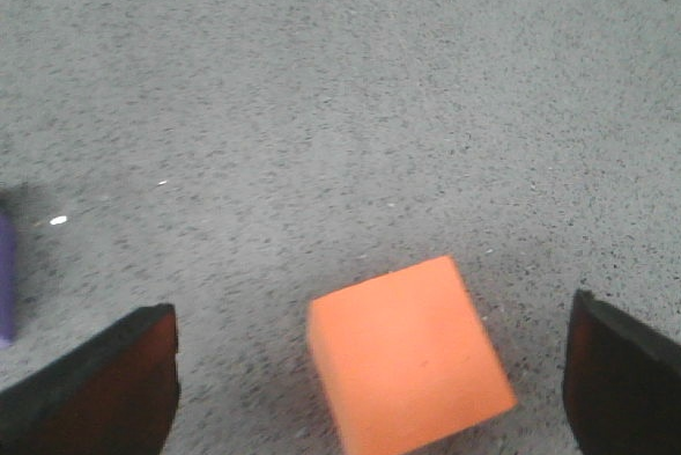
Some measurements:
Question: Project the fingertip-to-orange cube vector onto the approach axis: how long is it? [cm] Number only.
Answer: 7.5

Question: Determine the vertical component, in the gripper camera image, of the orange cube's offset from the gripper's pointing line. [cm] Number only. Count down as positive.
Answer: +5.6

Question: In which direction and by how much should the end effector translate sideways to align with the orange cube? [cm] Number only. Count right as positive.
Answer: +1.6

